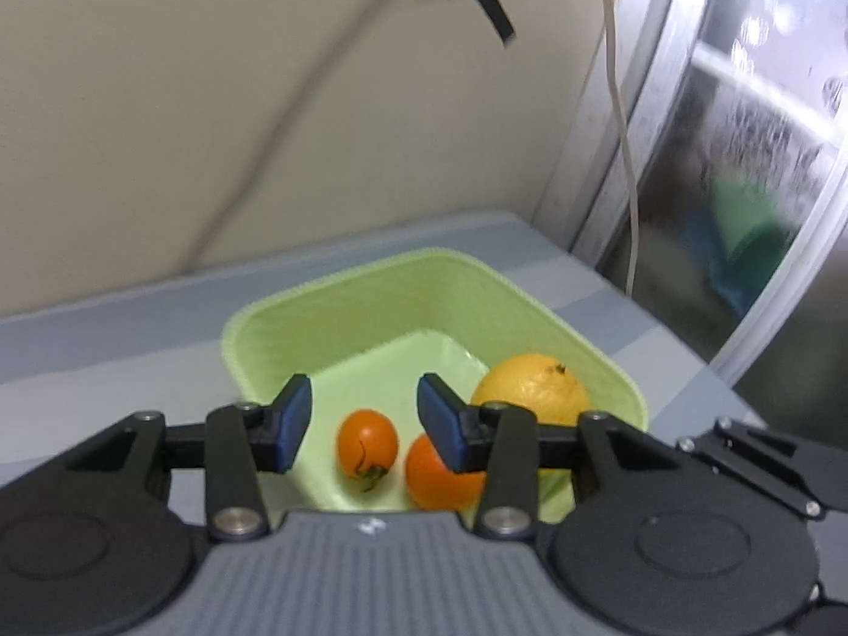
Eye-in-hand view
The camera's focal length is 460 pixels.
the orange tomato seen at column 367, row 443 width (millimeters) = 29
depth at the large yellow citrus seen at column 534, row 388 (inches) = 7.7
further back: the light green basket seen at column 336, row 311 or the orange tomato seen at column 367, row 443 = light green basket
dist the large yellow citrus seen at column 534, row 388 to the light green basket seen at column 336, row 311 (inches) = 4.4
